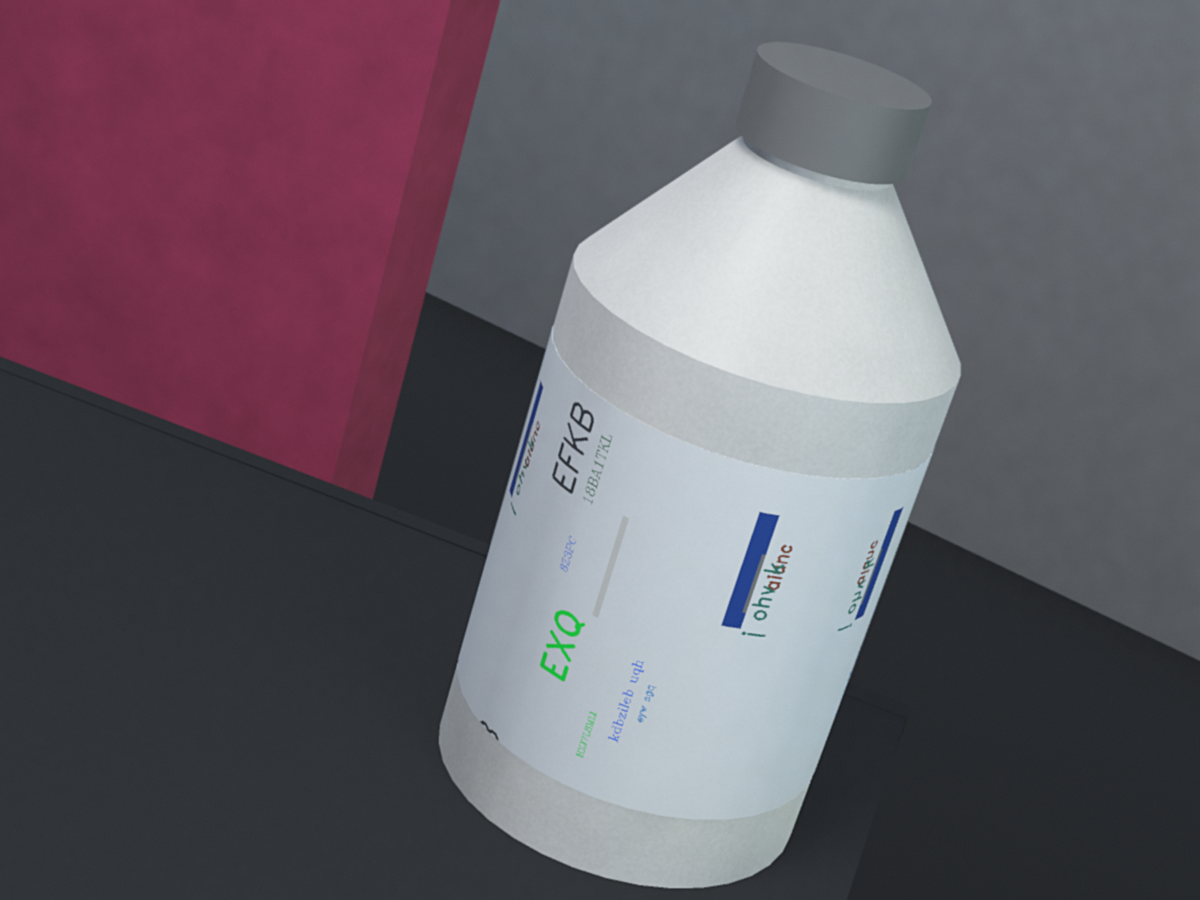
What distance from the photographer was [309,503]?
48.5 cm

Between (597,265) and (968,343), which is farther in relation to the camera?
(968,343)

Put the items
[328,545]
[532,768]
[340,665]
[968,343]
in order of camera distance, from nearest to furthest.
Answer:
[532,768], [340,665], [328,545], [968,343]

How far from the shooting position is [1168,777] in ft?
10.530

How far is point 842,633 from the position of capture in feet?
1.254

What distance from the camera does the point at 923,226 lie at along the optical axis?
11.921 ft

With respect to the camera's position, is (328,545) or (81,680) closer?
(81,680)

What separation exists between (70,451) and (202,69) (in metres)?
1.238

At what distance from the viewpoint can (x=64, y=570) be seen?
1.420 ft

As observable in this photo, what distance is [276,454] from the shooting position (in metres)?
1.758

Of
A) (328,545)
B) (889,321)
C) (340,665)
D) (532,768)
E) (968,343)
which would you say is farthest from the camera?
(968,343)

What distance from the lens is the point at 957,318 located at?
11.960 ft

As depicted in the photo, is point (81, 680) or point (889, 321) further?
point (81, 680)

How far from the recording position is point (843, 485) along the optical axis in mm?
362

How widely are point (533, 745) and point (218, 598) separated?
0.282ft

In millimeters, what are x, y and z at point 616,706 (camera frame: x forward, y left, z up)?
(377, -3, -43)

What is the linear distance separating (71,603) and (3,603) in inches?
0.51

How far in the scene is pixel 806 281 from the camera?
355 millimetres

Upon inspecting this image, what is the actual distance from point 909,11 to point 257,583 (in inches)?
127.53

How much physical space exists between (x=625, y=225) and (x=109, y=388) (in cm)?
146.4

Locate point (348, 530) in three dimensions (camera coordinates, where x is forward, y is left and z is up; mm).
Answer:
(479, 54, -17)

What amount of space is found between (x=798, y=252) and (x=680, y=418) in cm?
3.3

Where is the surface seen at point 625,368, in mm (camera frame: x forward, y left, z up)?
(359, -4, 13)
